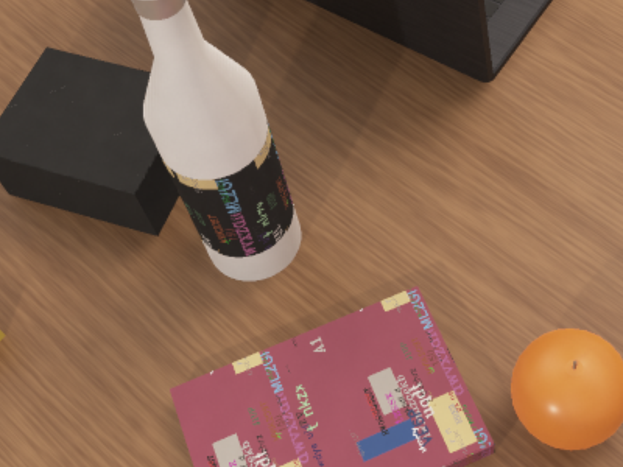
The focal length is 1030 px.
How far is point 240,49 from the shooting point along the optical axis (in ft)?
3.11

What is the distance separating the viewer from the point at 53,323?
32.94 inches

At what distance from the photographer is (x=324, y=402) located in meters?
0.75

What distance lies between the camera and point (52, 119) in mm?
852

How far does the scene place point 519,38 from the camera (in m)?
0.90

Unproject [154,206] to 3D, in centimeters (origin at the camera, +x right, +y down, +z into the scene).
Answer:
(-12.4, -2.2, 84.1)

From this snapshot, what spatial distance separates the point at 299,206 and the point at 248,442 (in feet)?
0.68

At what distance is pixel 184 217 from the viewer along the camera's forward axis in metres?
0.87

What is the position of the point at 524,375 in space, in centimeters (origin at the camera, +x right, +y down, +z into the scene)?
(14.3, 9.6, 69.0)

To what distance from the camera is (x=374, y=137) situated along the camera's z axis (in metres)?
0.88

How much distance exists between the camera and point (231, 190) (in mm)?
714

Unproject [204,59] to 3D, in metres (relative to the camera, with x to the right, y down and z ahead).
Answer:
(-0.065, -0.107, 0.639)

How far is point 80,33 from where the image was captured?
0.98 metres
